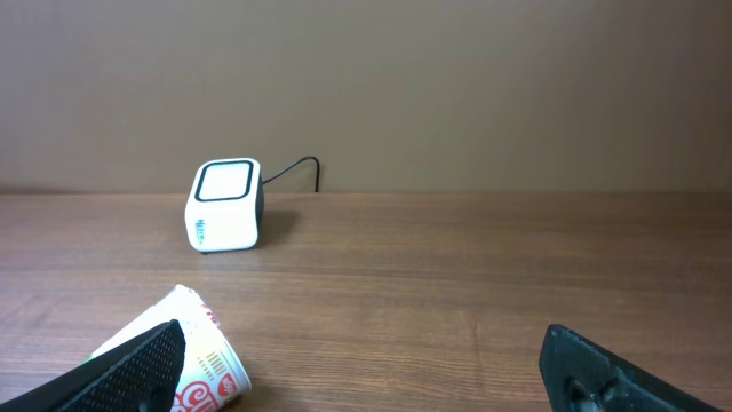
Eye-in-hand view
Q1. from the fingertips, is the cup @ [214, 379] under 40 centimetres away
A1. Yes.

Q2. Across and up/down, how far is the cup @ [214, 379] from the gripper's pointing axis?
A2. 9.7 centimetres to the left, 13.2 centimetres down.

